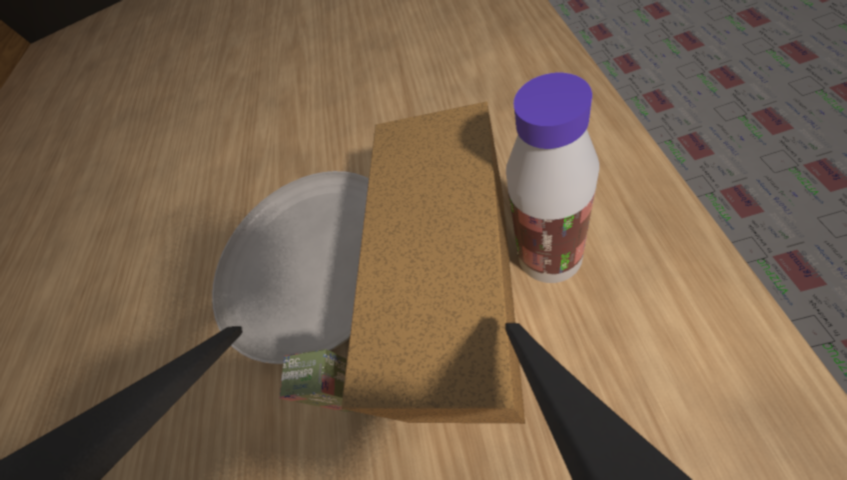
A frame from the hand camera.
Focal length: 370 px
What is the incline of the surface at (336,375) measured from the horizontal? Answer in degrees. 90
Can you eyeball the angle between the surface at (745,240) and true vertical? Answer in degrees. 90
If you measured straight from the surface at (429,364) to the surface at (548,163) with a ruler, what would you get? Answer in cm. 10.1
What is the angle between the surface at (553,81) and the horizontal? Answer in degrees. 0
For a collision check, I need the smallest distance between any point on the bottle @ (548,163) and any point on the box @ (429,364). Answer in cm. 0.6
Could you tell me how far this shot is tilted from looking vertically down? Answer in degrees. 33
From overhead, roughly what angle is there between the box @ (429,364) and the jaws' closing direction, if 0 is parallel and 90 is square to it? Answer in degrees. 88
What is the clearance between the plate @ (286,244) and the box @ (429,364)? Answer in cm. 0.5
